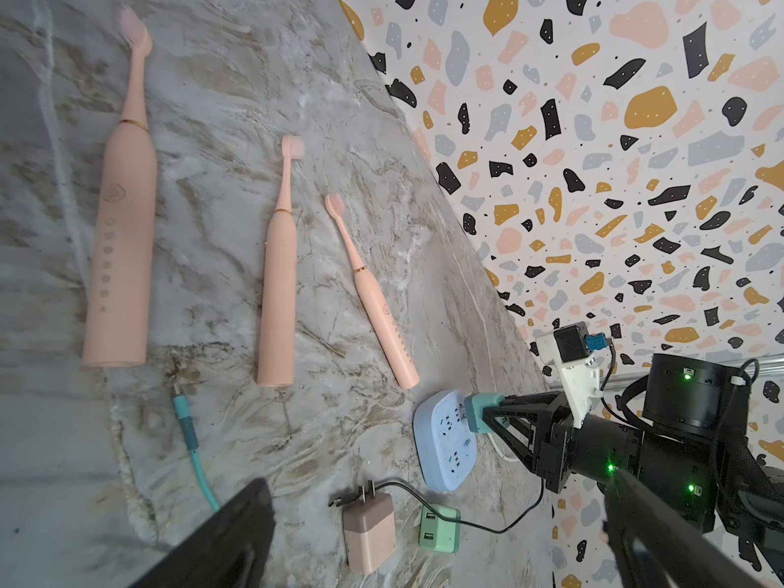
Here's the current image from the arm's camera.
**Question:** I want to know the distance between the gripper fingertips and the toothbrush @ x=366, y=282.
**Answer:** 27.0 cm

**Question:** Along the gripper's pointing direction, would the green charger plug lie beyond a 8.5 cm advance? Reply YES or NO.
**Answer:** YES

**Question:** The green charger plug — how much sideways and how much up or down to line up?
**Answer:** 0.4 cm right, 27.0 cm down

